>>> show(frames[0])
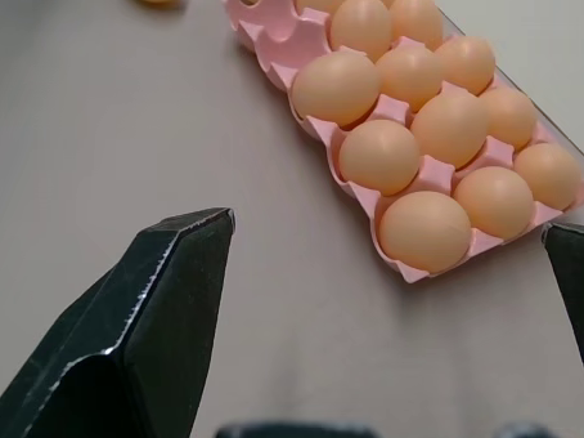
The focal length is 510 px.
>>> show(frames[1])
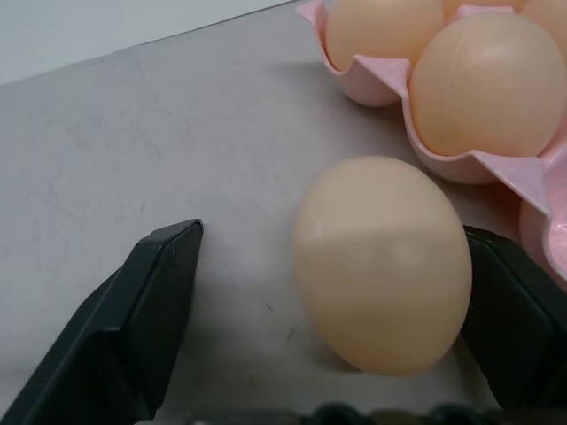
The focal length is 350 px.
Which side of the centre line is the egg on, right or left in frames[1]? Right
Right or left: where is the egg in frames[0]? Right
